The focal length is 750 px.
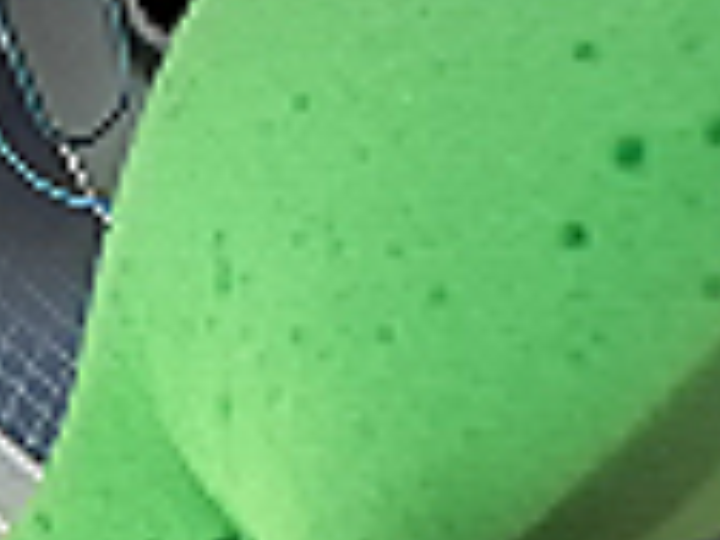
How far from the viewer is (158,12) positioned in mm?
436

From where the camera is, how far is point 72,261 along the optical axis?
2.894 ft

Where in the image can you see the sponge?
[475, 244]

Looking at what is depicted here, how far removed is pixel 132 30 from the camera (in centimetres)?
45.0

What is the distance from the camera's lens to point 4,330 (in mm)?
944

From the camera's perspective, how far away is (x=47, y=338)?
0.924 m

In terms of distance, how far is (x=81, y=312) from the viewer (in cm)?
89.7

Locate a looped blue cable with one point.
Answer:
(30, 72)

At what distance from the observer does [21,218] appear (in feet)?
2.926
